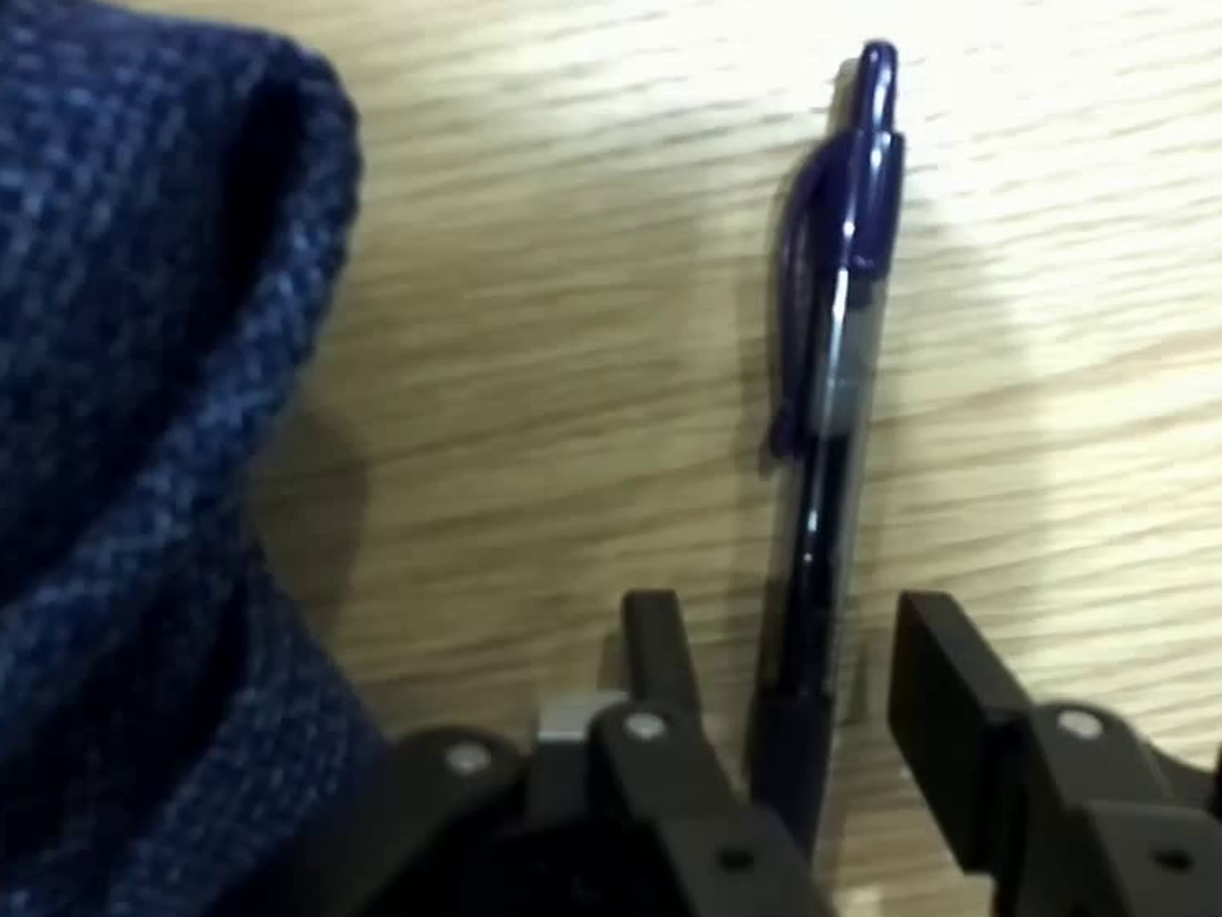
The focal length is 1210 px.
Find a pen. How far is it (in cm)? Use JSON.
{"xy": [830, 244], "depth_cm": 15.7}
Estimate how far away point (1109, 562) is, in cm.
17.9
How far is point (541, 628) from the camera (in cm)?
17.6
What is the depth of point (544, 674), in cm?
17.8
